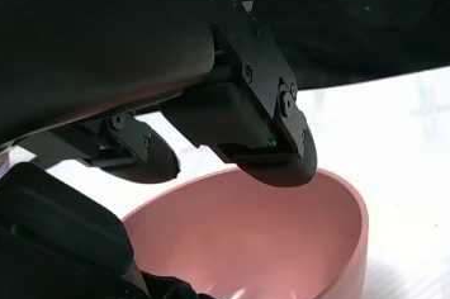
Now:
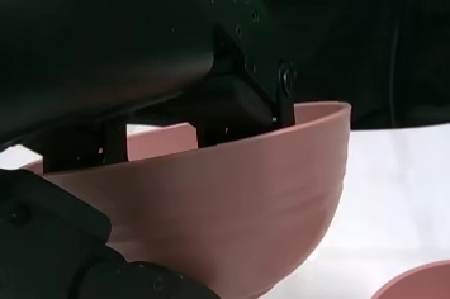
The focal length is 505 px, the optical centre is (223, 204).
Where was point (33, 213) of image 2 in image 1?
on the gripper
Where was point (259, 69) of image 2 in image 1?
on the gripper
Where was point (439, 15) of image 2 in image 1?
out of view
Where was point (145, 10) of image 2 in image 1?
on the gripper
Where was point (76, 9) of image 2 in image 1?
on the gripper
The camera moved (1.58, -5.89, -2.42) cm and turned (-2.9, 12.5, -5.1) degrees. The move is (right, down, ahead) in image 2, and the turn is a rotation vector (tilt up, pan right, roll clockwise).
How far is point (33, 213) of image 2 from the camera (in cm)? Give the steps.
Match in image 1: it moves with the camera, so can't triangulate
Depth by eye ≈ 9.2 cm
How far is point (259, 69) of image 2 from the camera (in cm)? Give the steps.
Match in image 1: it moves with the camera, so can't triangulate
Depth by eye ≈ 11.8 cm
